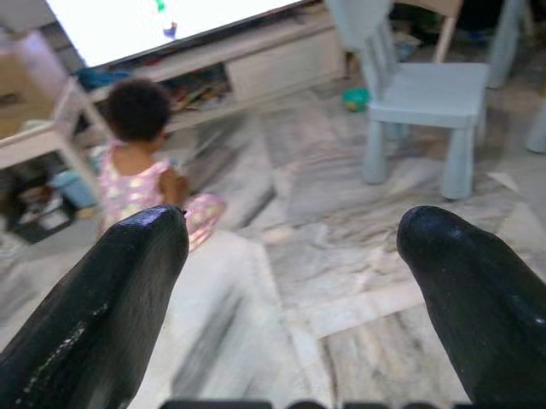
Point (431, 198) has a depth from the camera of 42.4 inches.
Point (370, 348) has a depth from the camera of 32.1 inches.
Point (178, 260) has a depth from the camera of 4.0 inches.
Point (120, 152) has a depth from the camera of 41.0 inches.
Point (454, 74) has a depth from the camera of 40.3 inches.
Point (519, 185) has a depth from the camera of 40.9 inches.
